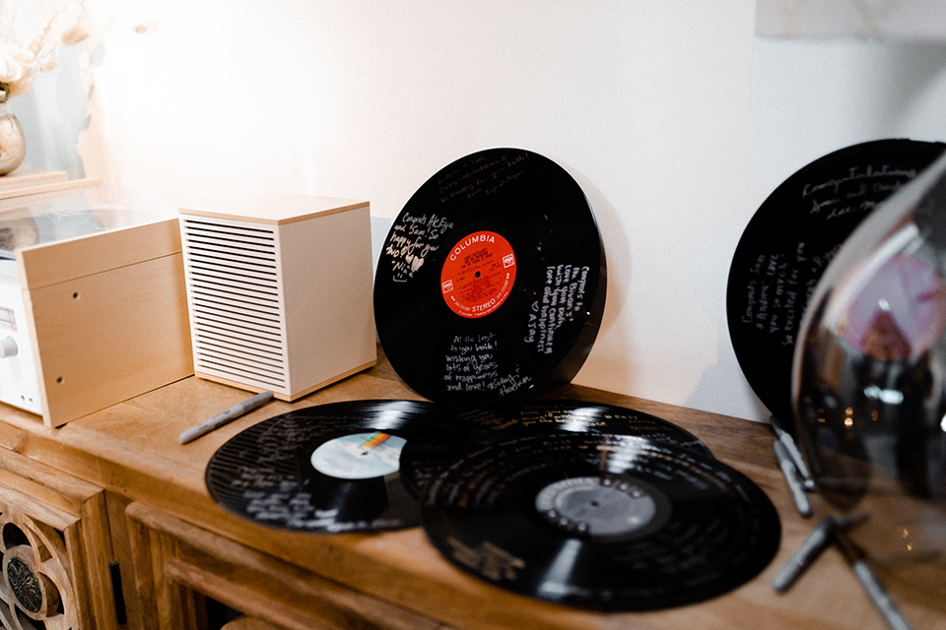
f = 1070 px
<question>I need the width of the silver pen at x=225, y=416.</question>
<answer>The real-world width of the silver pen at x=225, y=416 is close to 0.010 meters.</answer>
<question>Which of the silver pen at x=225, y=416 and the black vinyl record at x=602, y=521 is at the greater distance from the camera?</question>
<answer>Of the silver pen at x=225, y=416 and the black vinyl record at x=602, y=521, the more distant from the viewpoint is the silver pen.</answer>
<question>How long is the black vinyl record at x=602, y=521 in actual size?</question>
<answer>Based on the photo, the length of the black vinyl record at x=602, y=521 is estimated at 0.299 meters.</answer>
